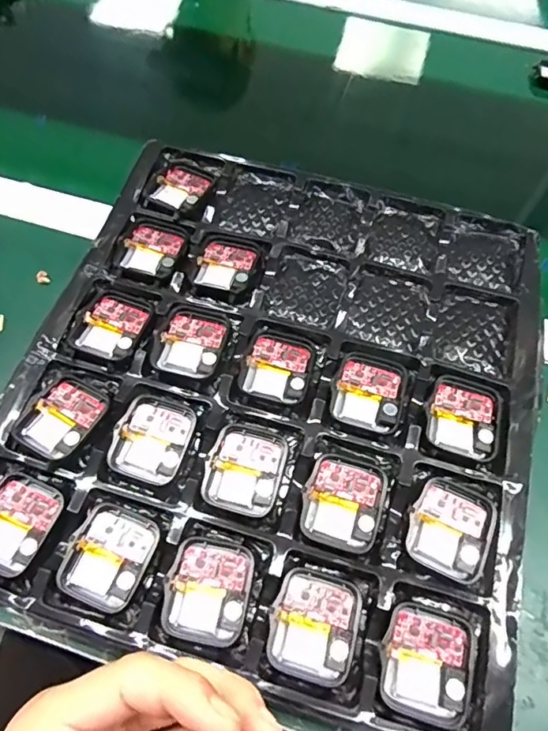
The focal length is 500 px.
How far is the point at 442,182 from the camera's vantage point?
0.98 metres

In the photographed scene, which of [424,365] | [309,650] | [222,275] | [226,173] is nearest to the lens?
[309,650]

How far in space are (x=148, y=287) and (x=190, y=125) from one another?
97.5cm

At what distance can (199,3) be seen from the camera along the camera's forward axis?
3.576 feet

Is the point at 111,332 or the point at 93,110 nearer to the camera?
the point at 111,332

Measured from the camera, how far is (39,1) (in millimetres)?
826

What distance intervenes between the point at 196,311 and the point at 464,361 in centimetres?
15.6

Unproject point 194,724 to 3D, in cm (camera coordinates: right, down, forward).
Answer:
(-2.5, 11.5, 16.0)

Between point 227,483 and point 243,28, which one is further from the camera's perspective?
point 243,28

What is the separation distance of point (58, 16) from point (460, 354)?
95.9cm

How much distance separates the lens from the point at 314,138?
1.02 metres

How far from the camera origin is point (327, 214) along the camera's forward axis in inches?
12.98

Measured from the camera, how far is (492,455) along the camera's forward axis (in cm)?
25.0

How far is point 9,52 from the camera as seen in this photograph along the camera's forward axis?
86.3 centimetres

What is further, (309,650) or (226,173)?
(226,173)

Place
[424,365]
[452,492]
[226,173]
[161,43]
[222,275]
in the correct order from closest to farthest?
[452,492]
[424,365]
[222,275]
[226,173]
[161,43]

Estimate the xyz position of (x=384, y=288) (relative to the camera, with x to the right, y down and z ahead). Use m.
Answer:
(0.068, -0.047, 0.305)

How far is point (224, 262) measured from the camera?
0.31 meters

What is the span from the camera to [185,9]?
3.577 ft

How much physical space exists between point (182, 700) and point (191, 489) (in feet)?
0.31

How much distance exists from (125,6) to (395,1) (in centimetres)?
67.4

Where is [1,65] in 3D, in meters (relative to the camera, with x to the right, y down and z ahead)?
(-0.489, -0.538, 0.896)

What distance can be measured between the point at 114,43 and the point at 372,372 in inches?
38.61
